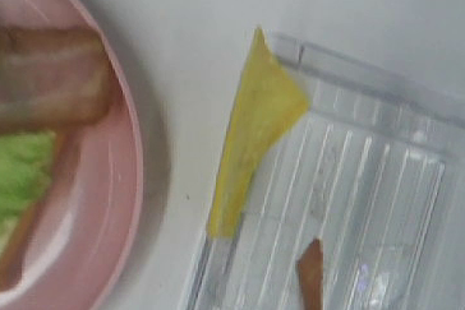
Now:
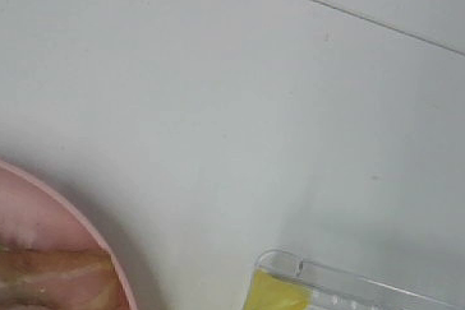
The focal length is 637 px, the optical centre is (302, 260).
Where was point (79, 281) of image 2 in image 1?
[69, 63]
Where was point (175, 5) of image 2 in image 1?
out of view
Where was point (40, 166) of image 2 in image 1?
out of view
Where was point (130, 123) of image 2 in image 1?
out of view
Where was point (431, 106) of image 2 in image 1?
out of view
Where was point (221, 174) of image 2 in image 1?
out of view
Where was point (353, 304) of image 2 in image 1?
[354, 108]
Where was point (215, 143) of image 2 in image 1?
out of view
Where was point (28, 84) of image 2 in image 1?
out of view
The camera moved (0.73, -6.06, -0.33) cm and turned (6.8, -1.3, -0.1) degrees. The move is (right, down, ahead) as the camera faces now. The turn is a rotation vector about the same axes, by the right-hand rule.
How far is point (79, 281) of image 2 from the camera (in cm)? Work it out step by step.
Same point in image 1: (69, 63)
Lens distortion: small
Corrected for the turn = (69, 63) rotated by (-6.8, 1.3, 0.1) degrees = (92, 144)
Shift in y = 144 - 281 = -137 px
Pixels from centre = 144 - 260 = -116 px
Depth = (focal length · move down - pixels from centre · move ahead) / shift = (637 · (-6.06) - (-116) · (-0.33)) / (-137) = (-3860.22 - 38.28) / (-137) = -3898.5 / (-137) = 28.5 cm
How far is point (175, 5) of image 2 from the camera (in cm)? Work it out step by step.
Same point in image 1: out of view, so can't triangulate
Estimated depth ≈ 33.9 cm
